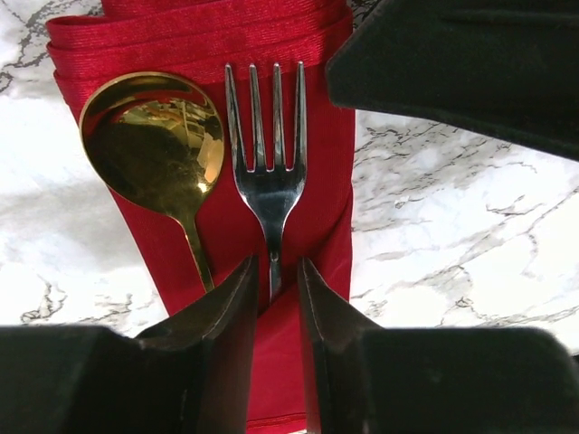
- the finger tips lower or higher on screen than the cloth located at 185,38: lower
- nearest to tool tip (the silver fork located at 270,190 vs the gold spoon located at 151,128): the silver fork
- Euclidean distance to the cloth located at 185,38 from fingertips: 4 inches
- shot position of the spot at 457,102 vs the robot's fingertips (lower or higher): higher
